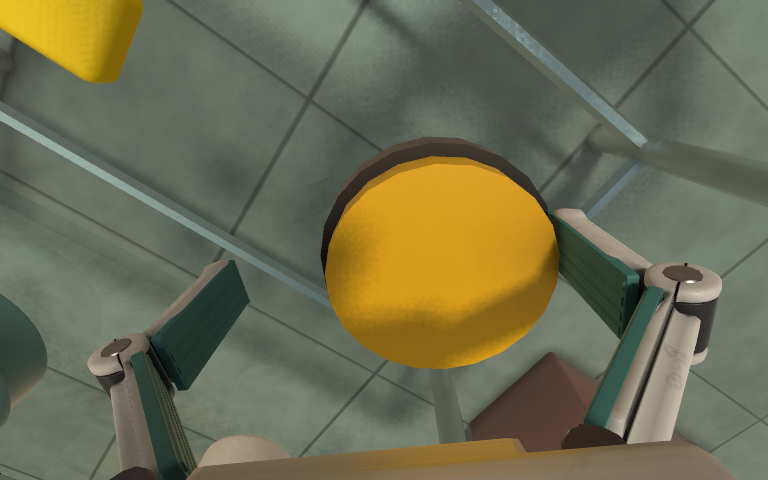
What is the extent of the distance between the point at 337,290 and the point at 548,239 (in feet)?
0.298

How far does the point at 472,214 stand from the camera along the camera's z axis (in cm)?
14.5

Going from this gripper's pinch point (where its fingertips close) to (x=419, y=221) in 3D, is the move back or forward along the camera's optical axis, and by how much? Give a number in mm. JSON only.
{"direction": "back", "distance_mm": 26}

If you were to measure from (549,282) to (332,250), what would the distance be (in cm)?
9.4

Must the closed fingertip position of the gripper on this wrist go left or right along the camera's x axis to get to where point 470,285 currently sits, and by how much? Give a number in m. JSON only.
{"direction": "right", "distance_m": 0.035}

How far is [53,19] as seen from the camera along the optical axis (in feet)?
0.448

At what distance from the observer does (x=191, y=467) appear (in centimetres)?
8.7

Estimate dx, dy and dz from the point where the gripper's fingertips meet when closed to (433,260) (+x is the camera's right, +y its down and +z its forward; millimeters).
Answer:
(19, 0, -19)

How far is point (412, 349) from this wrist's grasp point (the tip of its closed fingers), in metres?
0.044

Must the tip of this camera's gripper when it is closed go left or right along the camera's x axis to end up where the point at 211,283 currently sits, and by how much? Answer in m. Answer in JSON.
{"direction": "left", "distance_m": 0.075}

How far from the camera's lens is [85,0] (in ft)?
0.440

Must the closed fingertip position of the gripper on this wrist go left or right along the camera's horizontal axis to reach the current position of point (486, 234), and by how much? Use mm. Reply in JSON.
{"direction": "right", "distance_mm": 40}

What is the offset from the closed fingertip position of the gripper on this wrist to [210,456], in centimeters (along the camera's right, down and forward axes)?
(-11.5, 13.2, 6.4)

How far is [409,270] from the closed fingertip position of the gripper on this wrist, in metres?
0.019

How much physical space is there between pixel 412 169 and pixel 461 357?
9.4cm

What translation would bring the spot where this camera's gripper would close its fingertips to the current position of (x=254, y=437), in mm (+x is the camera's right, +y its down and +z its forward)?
(-89, 124, 73)

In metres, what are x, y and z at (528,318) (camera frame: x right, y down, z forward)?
(0.065, 0.035, 0.165)

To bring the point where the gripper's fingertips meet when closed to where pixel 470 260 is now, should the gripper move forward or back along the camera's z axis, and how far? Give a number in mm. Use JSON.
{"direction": "back", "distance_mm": 19}

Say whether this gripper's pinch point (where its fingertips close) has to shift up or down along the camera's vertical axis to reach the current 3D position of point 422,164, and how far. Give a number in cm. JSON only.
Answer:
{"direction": "up", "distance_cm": 3.8}

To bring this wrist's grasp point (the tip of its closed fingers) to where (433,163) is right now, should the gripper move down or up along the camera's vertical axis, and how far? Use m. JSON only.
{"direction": "up", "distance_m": 0.038}
